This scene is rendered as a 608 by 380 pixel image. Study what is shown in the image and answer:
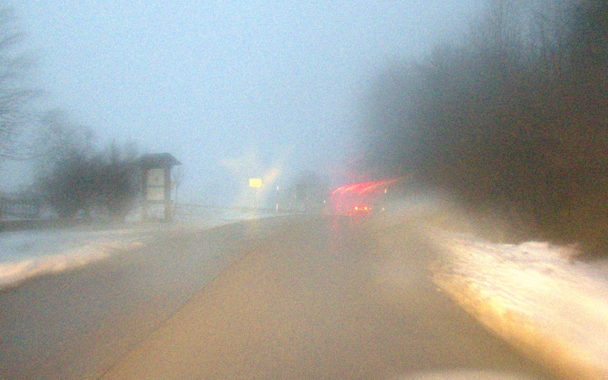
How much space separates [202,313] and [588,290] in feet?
16.3

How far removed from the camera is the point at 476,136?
1922cm

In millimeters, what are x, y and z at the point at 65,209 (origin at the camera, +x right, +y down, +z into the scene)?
(-9276, 707, 23790)

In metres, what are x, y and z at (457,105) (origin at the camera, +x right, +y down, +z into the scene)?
(4.95, -2.61, 19.59)

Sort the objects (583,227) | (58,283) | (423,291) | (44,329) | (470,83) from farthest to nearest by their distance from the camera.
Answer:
(470,83) > (583,227) > (58,283) > (423,291) > (44,329)

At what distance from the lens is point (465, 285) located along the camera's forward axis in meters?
8.74

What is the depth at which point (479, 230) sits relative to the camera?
68.2 ft

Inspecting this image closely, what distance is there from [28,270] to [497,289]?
8.05m

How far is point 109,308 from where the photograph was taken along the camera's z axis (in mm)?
7775

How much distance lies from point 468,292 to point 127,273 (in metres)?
5.96

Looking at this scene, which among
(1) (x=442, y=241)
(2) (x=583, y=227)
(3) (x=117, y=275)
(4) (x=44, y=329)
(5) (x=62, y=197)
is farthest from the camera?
(5) (x=62, y=197)

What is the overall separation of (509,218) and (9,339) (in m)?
19.2

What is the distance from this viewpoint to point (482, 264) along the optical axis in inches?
452

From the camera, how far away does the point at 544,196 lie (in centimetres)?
2161

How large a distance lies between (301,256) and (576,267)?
5.90m

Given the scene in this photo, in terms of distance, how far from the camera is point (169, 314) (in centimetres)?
740

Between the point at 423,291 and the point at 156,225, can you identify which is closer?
the point at 423,291

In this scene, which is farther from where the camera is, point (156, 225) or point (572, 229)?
point (156, 225)

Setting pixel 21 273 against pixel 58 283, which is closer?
pixel 58 283

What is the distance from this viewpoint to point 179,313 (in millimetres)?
7402

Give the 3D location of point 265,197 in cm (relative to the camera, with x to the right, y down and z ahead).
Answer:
(-281, 54, 4499)

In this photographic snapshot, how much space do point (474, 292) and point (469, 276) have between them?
4.02 ft

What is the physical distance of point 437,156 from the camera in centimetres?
1945
